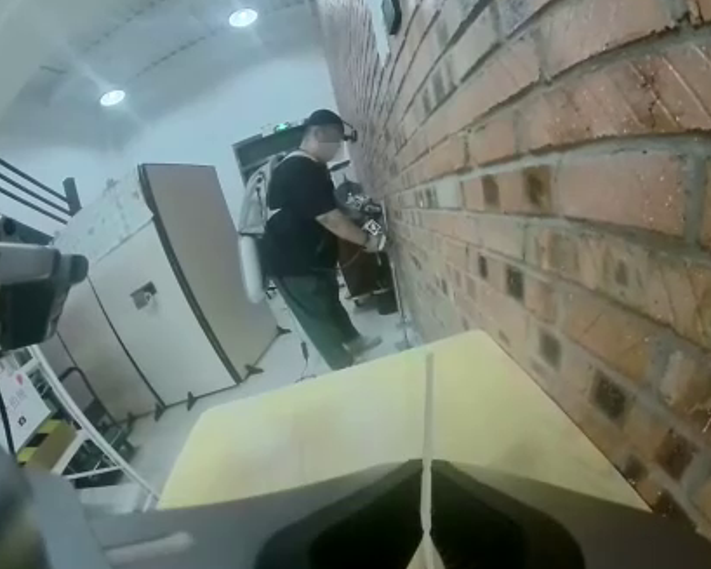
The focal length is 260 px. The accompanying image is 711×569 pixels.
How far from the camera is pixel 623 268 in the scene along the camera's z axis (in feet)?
0.417

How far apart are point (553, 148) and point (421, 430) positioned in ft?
1.129

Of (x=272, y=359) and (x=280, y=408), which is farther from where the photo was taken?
(x=272, y=359)

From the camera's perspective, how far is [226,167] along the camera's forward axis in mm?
5409

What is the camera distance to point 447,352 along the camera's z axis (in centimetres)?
43.3

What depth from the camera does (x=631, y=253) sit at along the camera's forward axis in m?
0.118

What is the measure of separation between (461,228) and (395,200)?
2.351 ft

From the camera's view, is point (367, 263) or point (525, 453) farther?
point (367, 263)

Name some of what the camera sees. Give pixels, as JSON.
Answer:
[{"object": "thin white card", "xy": [426, 439]}]

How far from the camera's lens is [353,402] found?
0.392 m

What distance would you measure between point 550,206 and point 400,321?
2.129 meters

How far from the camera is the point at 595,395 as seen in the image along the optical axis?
0.168 metres

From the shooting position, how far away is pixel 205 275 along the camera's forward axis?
2.161 m

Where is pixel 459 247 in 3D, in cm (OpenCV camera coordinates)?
(19.9, -7.7, 48.8)

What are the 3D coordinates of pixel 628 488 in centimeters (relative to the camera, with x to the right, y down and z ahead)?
(24.5, 18.5, 10.9)

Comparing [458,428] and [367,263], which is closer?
[458,428]

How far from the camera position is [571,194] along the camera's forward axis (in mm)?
169

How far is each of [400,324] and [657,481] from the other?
2154mm
